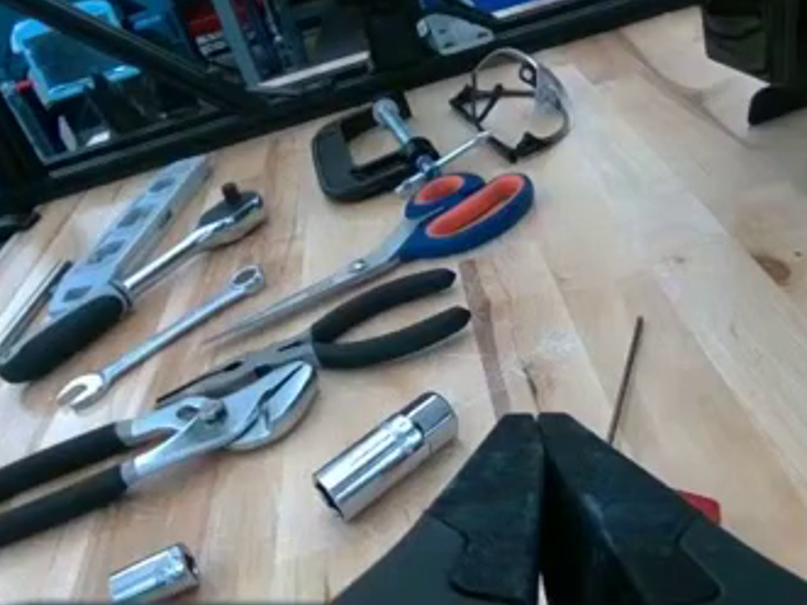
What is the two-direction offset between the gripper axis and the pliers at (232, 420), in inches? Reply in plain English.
In the gripper frame, pointing the fingers straight at the pliers at (232, 420) calls for a shift of 4.3 in to the left and 4.3 in down.
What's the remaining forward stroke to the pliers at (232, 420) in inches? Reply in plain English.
In the pointing direction, the distance still to close between the jaws and the pliers at (232, 420) is 8.2 in.
